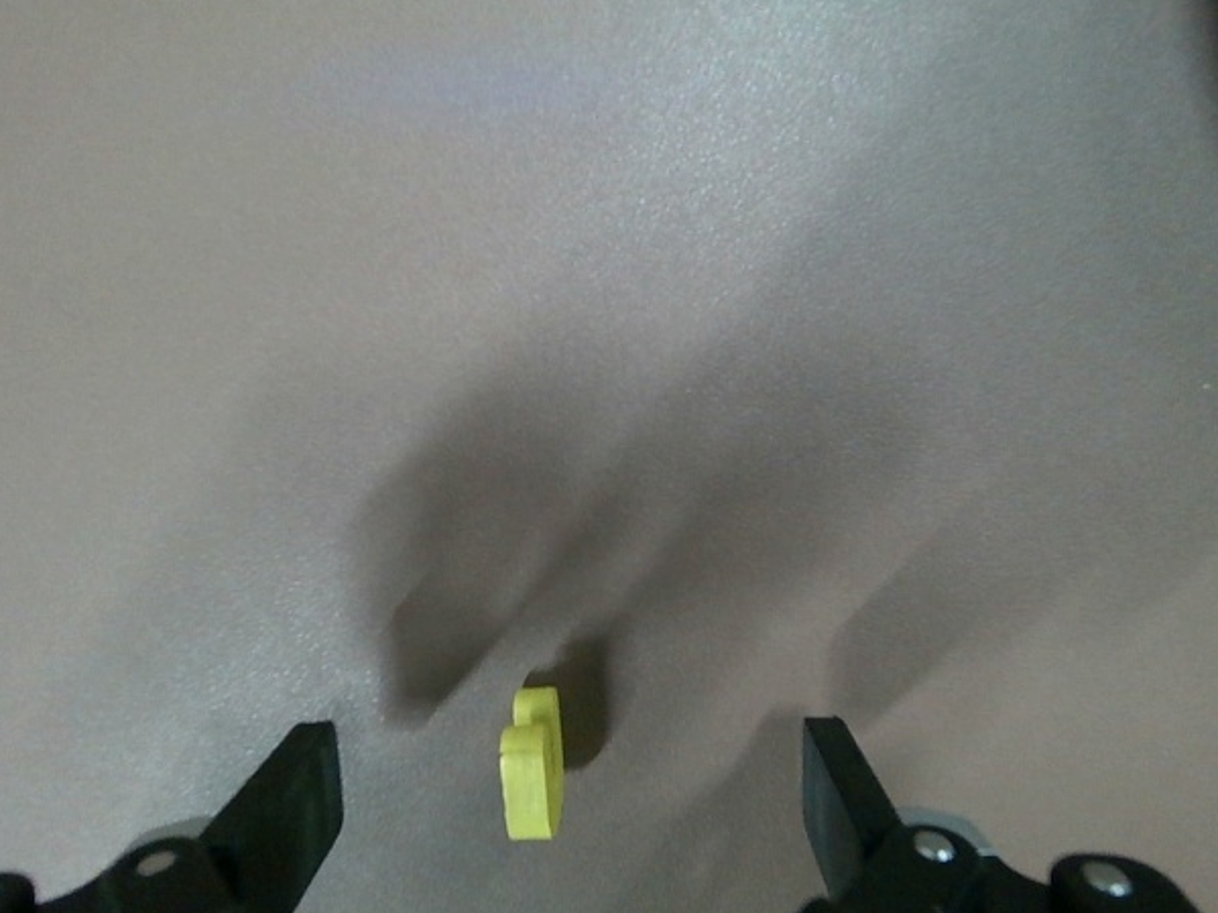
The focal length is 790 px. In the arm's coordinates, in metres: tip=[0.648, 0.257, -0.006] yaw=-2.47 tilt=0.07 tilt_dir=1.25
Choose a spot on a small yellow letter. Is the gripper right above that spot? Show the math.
Small yellow letter: at (533, 765)
Where the gripper would land: (572, 730)
Error right in the image ≈ -0.005 m
Error up in the image ≈ 0.005 m, after correcting for the viewing angle (in raw pixels, the point is below the landing spot)
Image right, in the arm's axes = (cos(yaw), sin(yaw)) = (cos(-2.47), sin(-2.47)) = (-0.783, -0.622)
Image up, in the arm's axes = (-sin(yaw), cos(yaw)) = (0.622, -0.783)
Move = error right * image right + error up * image up = -0.005 * (-0.783, -0.622) + 0.005 * (0.622, -0.783) = (0.007, -0.001) m
New position = tip + move = (0.648, 0.257) + (0.007, -0.001) = (0.655, 0.256) m
Length of the move = sqrt(0.007^2 + (-0.001)^2) = 0.007 m
Lined up (within 0.02 m)? 0.007 < 0.02, so yes
